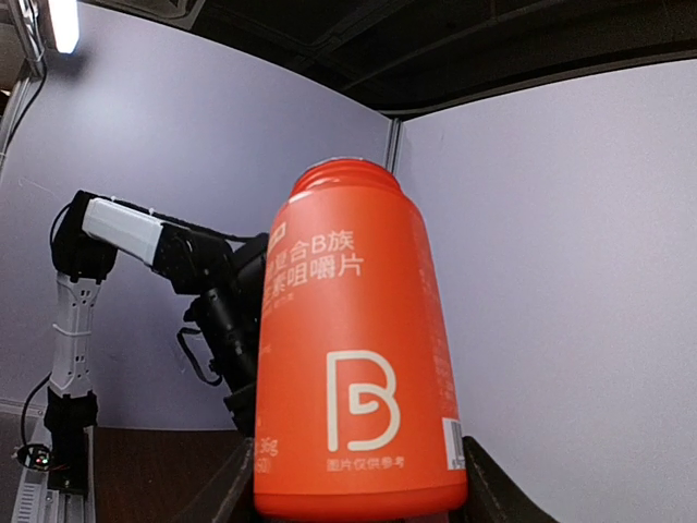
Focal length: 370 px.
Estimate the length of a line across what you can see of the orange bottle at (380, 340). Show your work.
Actual span: about 4.6 cm
Edges: (260, 340), (445, 340)
Span in pixels = 445 - 260 = 185 px
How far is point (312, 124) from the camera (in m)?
0.959
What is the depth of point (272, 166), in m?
0.896
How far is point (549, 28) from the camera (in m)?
2.383
